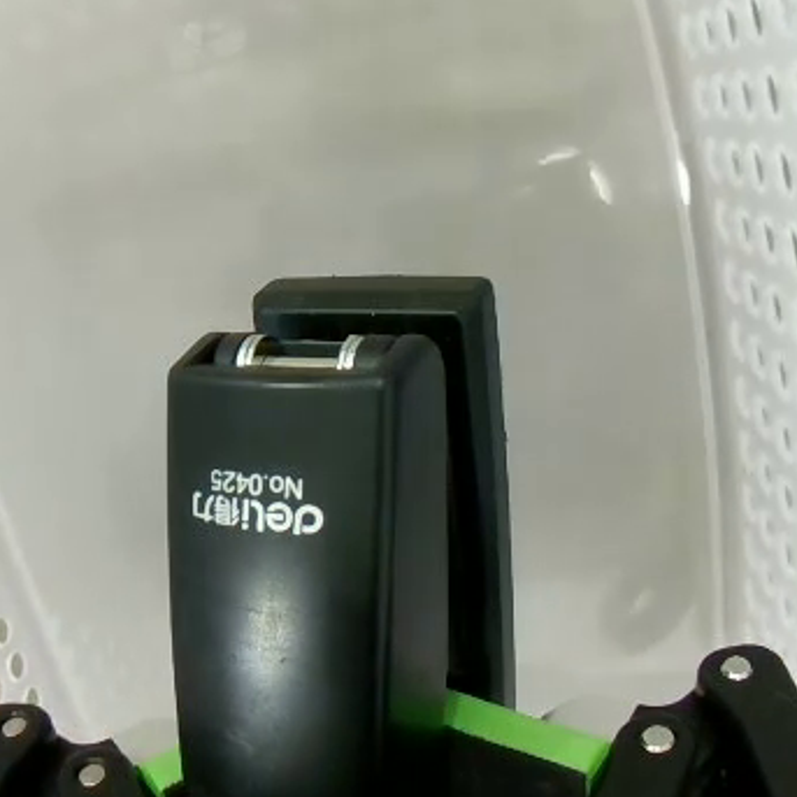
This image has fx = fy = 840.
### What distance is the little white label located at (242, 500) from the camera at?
roughly 90 mm

